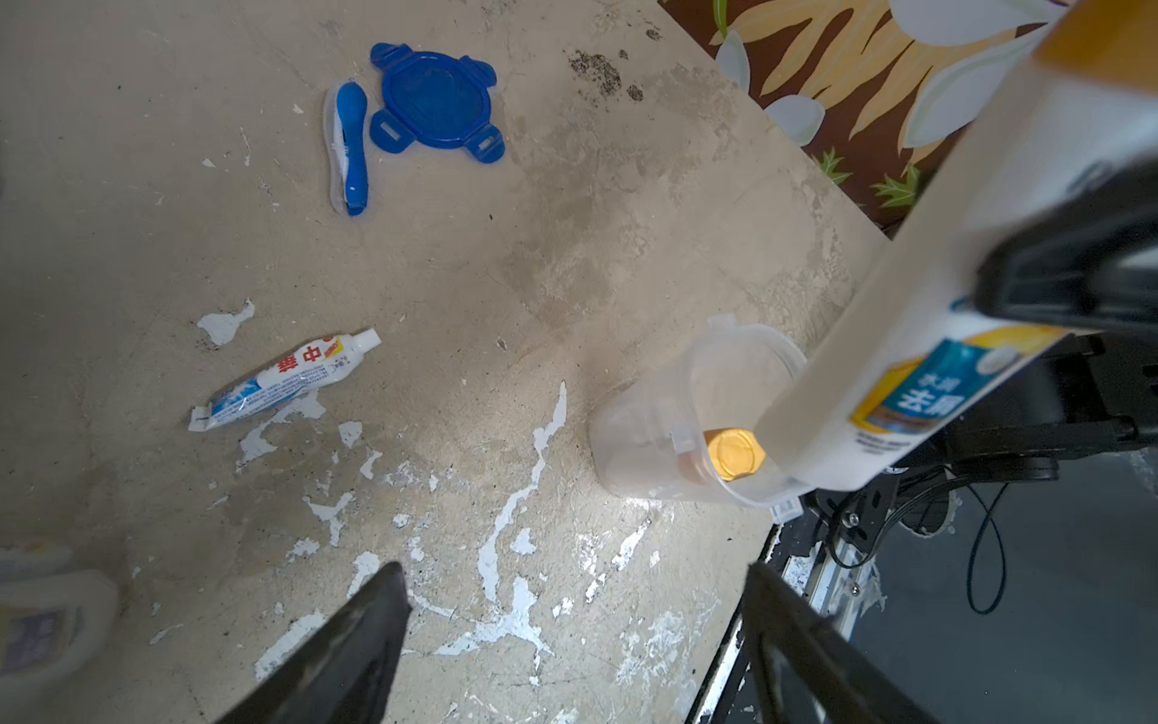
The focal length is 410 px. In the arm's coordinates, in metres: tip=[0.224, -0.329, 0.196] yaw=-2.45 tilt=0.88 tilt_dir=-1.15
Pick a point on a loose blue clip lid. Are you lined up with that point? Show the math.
Loose blue clip lid: pixel (434, 99)
Where the gripper would land if lowered straight down: (487, 548)
Offset right in the image ≈ -0.069 m
Offset up in the image ≈ 0.322 m
Image right, in the arm's axes = (cos(yaw), sin(yaw)) = (cos(-2.45), sin(-2.45)) = (-0.770, -0.638)
Image up, in the arm's axes = (-sin(yaw), cos(yaw)) = (0.638, -0.770)
Move = offset right × image right + offset up × image up = -0.069 × (-0.770, -0.638) + 0.322 × (0.638, -0.770) = (0.259, -0.204) m
New position = tip + move = (0.224, -0.329) + (0.259, -0.204) = (0.483, -0.533) m
Distance to move = √(0.259² + (-0.204)²) = 0.330 m
Lined up (within 0.02 m)? 0.330 ≥ 0.02, so no
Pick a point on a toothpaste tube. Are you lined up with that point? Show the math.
Toothpaste tube: pixel (292, 381)
Where the gripper would land if lowered straight down: (487, 548)
Offset right in the image ≈ -0.122 m
Offset up in the image ≈ 0.087 m
Image right, in the arm's axes = (cos(yaw), sin(yaw)) = (cos(-2.45), sin(-2.45)) = (-0.770, -0.638)
Image up, in the arm's axes = (-sin(yaw), cos(yaw)) = (0.638, -0.770)
Move = offset right × image right + offset up × image up = -0.122 × (-0.770, -0.638) + 0.087 × (0.638, -0.770) = (0.149, 0.011) m
New position = tip + move = (0.224, -0.329) + (0.149, 0.011) = (0.373, -0.318) m
Distance to move = √(0.149² + 0.011²) = 0.149 m
Lined up (within 0.02 m)? 0.149 ≥ 0.02, so no
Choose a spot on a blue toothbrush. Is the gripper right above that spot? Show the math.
Blue toothbrush: pixel (350, 146)
Where the gripper would land if lowered straight down: (487, 548)
Offset right in the image ≈ -0.120 m
Offset up in the image ≈ 0.252 m
Image right, in the arm's axes = (cos(yaw), sin(yaw)) = (cos(-2.45), sin(-2.45)) = (-0.770, -0.638)
Image up, in the arm's axes = (-sin(yaw), cos(yaw)) = (0.638, -0.770)
Move = offset right × image right + offset up × image up = -0.120 × (-0.770, -0.638) + 0.252 × (0.638, -0.770) = (0.253, -0.117) m
New position = tip + move = (0.224, -0.329) + (0.253, -0.117) = (0.477, -0.446) m
Distance to move = √(0.253² + (-0.117)²) = 0.279 m
Lined up (within 0.02 m)? 0.279 ≥ 0.02, so no
